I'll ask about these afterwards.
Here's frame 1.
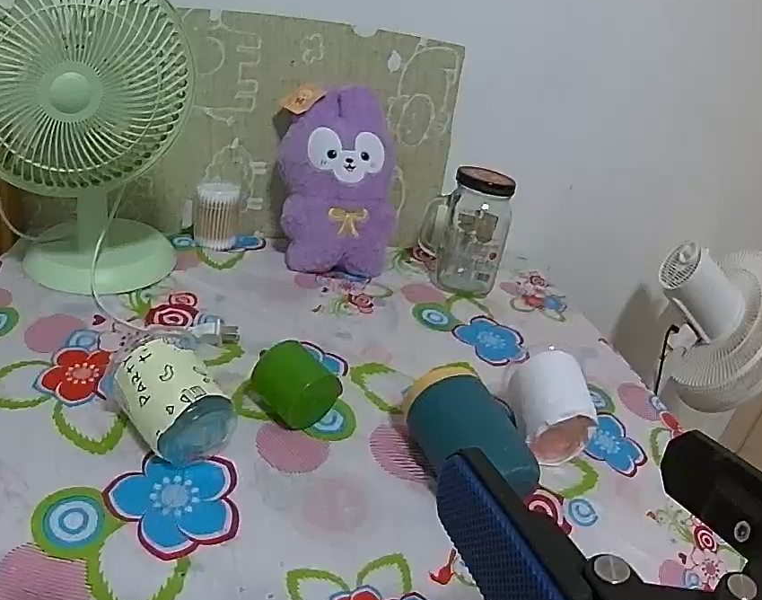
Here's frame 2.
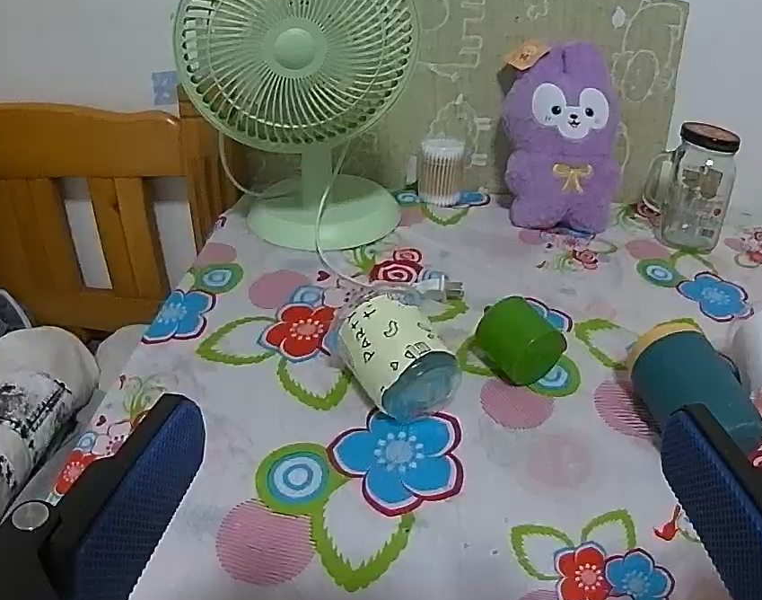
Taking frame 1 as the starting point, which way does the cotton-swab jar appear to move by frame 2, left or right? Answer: Right.
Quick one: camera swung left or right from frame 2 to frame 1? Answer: Right.
